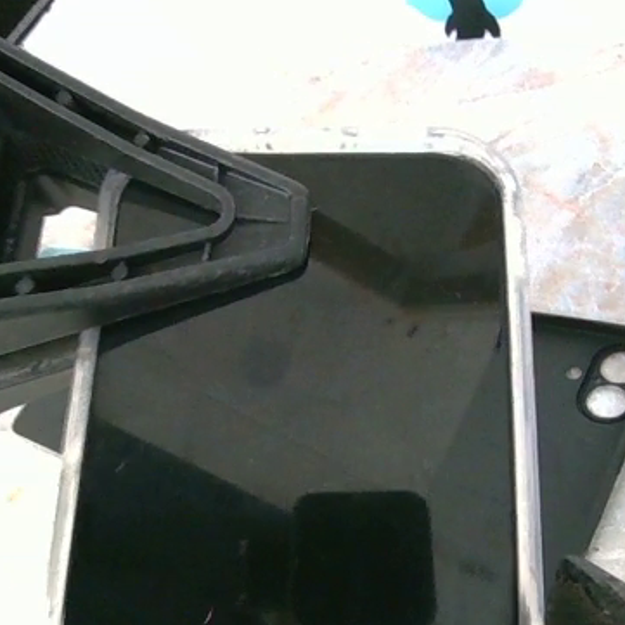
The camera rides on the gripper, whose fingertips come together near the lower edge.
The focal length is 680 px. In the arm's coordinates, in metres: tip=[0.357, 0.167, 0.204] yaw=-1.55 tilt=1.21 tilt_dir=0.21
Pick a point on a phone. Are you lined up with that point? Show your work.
Phone: at (295, 554)
Going straight down, the gripper lands at: (283, 619)
Gap right in the image ≈ 0.003 m
Gap up in the image ≈ 0.009 m
Image right, in the arm's axes = (cos(yaw), sin(yaw)) = (cos(-1.55), sin(-1.55)) = (0.021, -1.000)
Image up, in the arm's axes = (-sin(yaw), cos(yaw)) = (1.000, 0.021)
Move = gap right · image right + gap up · image up = 0.003 · (0.021, -1.000) + 0.009 · (1.000, 0.021) = (0.009, -0.003) m
Target = tip + move = (0.357, 0.167) + (0.009, -0.003) = (0.366, 0.164) m
Distance to move = √(0.009² + (-0.003)²) = 0.009 m
Lined up (within 0.02 m)? 0.009 < 0.02, so yes
